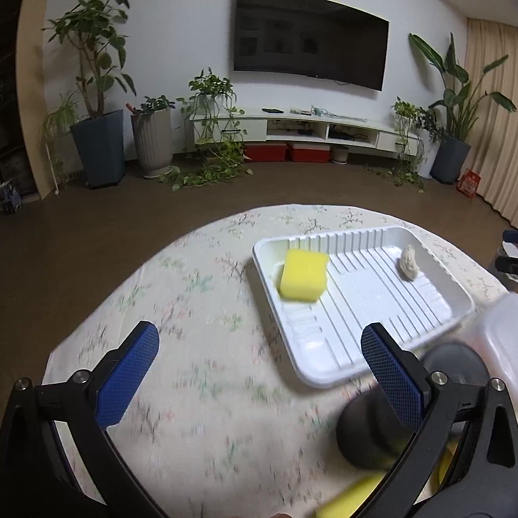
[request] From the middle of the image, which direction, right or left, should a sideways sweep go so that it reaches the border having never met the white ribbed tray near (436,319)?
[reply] Left.
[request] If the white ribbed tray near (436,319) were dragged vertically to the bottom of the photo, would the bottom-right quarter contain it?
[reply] Yes.
